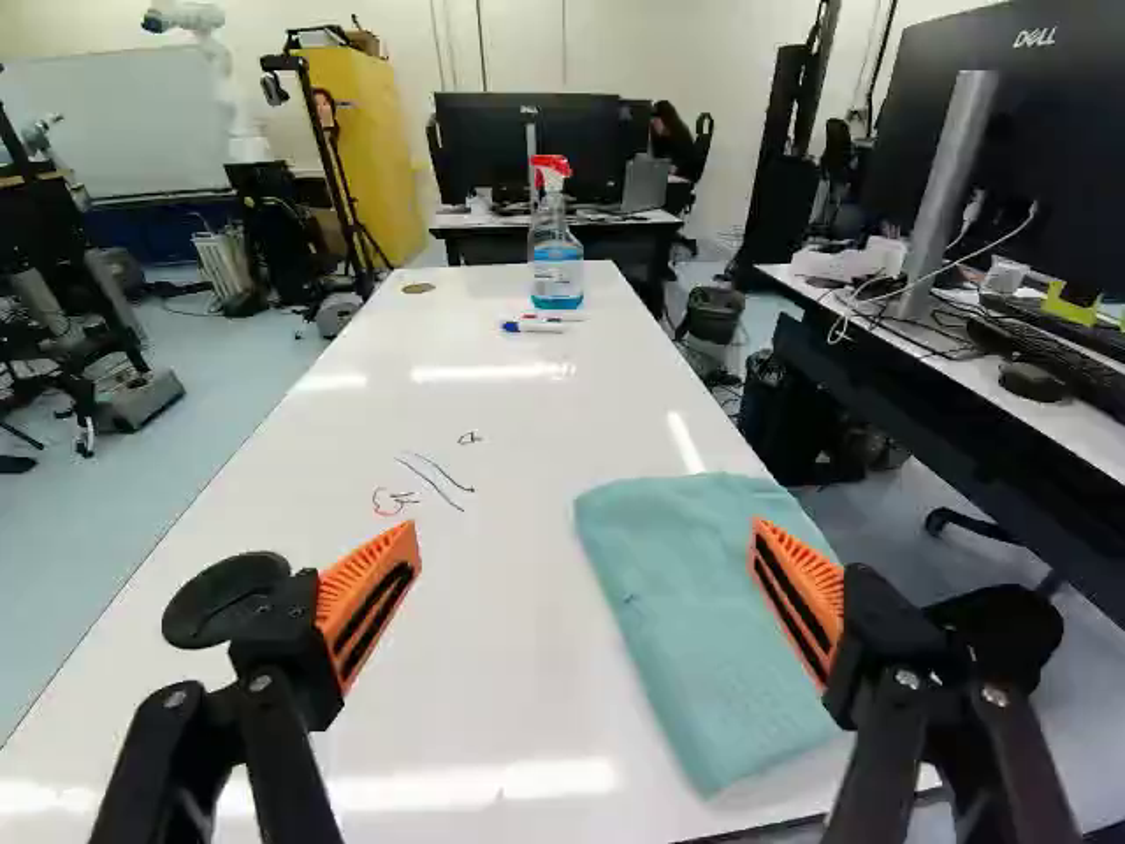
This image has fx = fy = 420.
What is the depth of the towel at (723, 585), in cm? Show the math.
True size ≈ 22.8 cm
Edge pixels: (677, 477), (796, 755)
Size in pixels = √((796 − 677)² + (755 − 477)²) = 302 px
Distance = focal length × true size ÷ size in pixels = 420 × 22.8 ÷ 302 = 31.7 cm
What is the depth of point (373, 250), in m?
3.53
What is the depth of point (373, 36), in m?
3.13
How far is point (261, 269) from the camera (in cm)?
320.4
